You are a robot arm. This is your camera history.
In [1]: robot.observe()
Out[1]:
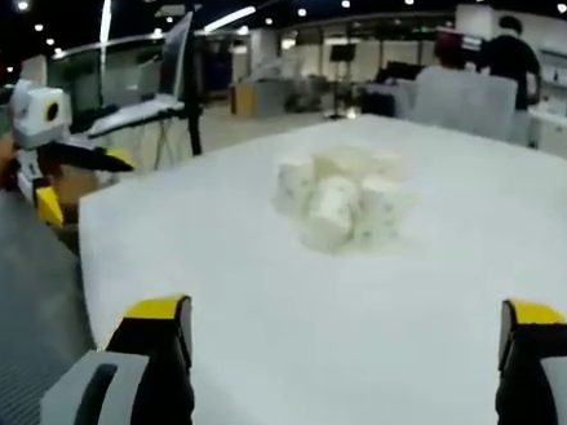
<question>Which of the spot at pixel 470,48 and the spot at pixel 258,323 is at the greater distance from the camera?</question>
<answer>the spot at pixel 470,48</answer>
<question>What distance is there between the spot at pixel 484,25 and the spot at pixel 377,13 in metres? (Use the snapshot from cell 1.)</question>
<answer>2.34 m</answer>
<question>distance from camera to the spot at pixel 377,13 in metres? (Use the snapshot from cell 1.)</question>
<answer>4.43 m</answer>
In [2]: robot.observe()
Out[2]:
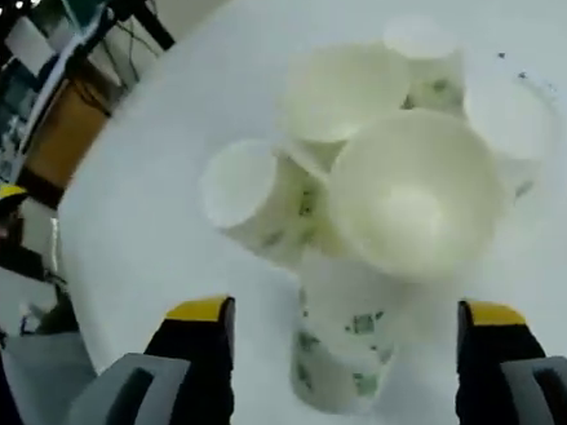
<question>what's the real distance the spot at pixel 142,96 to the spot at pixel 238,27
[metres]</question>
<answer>0.20 m</answer>
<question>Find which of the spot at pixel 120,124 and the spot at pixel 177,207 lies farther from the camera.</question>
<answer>the spot at pixel 120,124</answer>
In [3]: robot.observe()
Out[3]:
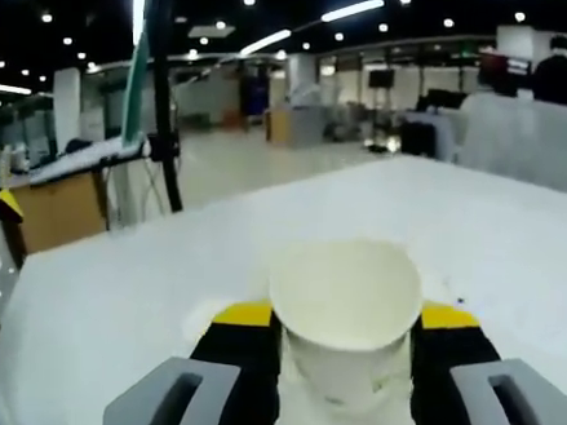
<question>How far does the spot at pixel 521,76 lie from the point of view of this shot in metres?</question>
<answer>1.62 m</answer>
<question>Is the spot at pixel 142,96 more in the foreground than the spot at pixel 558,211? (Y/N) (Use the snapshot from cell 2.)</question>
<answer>N</answer>
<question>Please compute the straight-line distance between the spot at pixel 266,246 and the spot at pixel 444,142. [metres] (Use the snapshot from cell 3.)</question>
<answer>3.88 m</answer>
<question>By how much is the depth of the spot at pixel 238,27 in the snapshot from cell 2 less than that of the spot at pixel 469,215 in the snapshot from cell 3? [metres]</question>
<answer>0.10 m</answer>
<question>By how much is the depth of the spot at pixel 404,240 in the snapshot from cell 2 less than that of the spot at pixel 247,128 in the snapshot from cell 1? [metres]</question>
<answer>4.55 m</answer>
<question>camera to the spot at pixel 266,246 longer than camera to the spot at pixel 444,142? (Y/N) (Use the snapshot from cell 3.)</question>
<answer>N</answer>
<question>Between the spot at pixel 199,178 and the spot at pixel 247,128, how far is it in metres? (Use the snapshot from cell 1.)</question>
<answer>4.31 m</answer>
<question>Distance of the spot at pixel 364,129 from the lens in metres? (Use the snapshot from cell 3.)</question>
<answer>5.51 m</answer>
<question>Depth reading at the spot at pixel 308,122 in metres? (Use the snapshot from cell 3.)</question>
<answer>5.29 m</answer>
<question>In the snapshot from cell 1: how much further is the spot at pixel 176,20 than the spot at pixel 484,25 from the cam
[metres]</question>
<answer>1.74 m</answer>
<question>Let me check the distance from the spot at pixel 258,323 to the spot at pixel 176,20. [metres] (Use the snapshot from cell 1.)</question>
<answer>6.72 m</answer>
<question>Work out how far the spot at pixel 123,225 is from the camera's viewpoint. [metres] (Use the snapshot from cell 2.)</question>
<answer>0.30 m</answer>
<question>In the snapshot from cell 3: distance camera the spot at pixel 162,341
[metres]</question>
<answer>0.25 m</answer>
